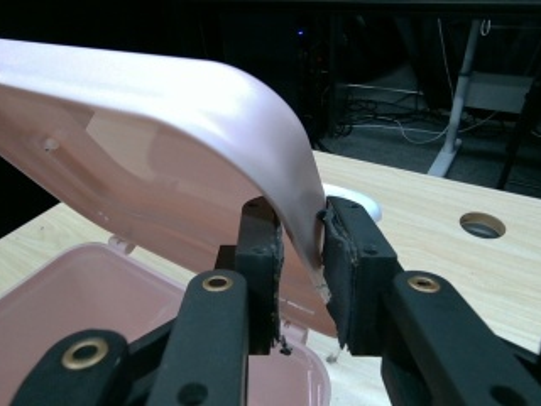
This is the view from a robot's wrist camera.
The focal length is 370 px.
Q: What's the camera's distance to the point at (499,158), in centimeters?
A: 170.1 centimeters
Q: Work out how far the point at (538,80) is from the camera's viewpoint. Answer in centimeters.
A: 102.9 centimeters
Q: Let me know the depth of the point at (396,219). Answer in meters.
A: 0.465 meters
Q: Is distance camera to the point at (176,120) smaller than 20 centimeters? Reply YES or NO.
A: YES
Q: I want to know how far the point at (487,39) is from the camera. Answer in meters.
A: 1.743 meters
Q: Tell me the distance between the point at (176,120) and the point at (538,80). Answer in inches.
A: 50.2 inches
